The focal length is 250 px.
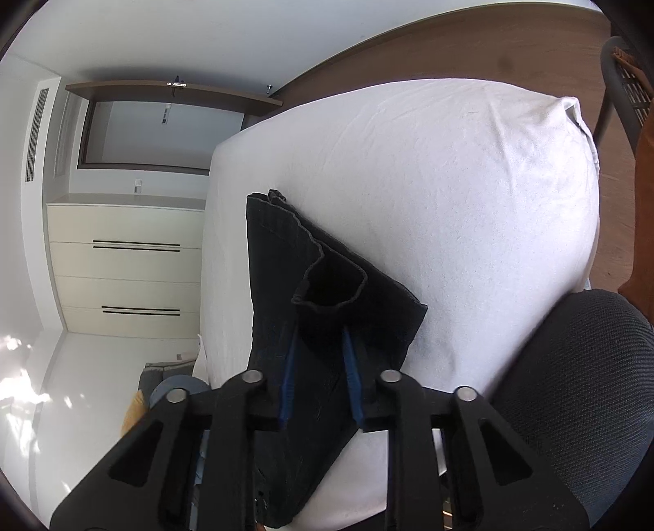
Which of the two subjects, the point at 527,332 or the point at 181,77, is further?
the point at 181,77

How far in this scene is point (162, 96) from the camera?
1.61 m

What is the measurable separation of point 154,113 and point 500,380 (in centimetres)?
401.2

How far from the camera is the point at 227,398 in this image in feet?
0.22

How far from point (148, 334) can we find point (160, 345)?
21.6cm

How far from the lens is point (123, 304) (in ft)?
7.48

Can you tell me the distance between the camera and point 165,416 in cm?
5.7

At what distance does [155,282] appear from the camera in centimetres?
240.0

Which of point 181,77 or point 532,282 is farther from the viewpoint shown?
point 181,77

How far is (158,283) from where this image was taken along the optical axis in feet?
7.93

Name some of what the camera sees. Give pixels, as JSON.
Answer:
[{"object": "dark chair", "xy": [572, 388]}]

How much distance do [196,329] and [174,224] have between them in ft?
4.55

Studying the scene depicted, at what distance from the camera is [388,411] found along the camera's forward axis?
68 mm

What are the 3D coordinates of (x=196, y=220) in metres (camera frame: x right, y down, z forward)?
(-1.315, -0.490, 2.363)

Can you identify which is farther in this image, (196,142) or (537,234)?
(196,142)

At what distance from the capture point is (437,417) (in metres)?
0.06

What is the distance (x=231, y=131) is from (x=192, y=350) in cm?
301.7

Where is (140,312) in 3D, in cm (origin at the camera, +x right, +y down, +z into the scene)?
(-219.0, 53.6, 243.1)
